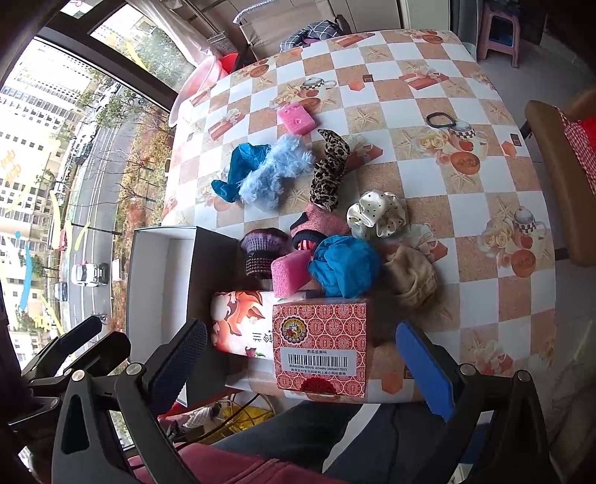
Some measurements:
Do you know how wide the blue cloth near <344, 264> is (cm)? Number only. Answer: 7.2
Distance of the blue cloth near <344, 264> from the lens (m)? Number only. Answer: 0.228
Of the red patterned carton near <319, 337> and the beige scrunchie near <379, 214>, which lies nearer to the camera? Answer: red patterned carton
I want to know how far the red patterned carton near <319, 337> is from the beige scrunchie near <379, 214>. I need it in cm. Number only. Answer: 16.3
